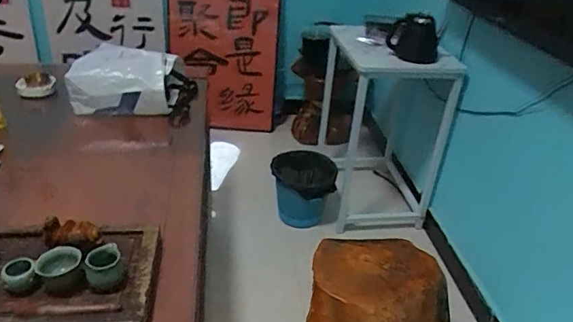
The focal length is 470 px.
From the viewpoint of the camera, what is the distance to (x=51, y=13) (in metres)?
2.130

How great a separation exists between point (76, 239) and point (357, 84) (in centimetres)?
122.5

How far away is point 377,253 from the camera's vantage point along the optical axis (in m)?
1.323

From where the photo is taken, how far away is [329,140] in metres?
2.322

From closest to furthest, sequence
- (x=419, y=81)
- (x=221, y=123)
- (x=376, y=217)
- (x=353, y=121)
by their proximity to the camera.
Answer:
(x=419, y=81) < (x=376, y=217) < (x=353, y=121) < (x=221, y=123)

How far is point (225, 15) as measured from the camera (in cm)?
220.5

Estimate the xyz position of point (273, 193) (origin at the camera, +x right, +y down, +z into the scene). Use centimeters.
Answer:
(-5.4, 13.8, 197.2)

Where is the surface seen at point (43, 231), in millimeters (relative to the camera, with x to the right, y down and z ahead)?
(-505, 148, 984)

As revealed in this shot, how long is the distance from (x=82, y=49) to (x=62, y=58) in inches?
4.75

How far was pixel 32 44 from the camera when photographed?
2159mm

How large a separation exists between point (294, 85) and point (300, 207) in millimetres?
703

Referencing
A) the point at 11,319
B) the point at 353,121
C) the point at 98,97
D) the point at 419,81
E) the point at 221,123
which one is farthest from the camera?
the point at 221,123

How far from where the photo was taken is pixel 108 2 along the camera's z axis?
2092mm

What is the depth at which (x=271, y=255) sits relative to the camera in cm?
187.0

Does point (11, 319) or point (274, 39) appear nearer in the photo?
point (11, 319)

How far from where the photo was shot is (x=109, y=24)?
212.9 centimetres

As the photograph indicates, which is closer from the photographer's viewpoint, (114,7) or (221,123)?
(114,7)

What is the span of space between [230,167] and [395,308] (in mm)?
1097

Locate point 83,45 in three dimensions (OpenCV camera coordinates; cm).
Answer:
(-93.4, -52.9, 217.4)

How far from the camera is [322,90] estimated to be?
2148 millimetres

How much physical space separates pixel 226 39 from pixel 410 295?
1507mm

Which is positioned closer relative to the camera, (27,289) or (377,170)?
(27,289)

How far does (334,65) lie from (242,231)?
79.0 centimetres
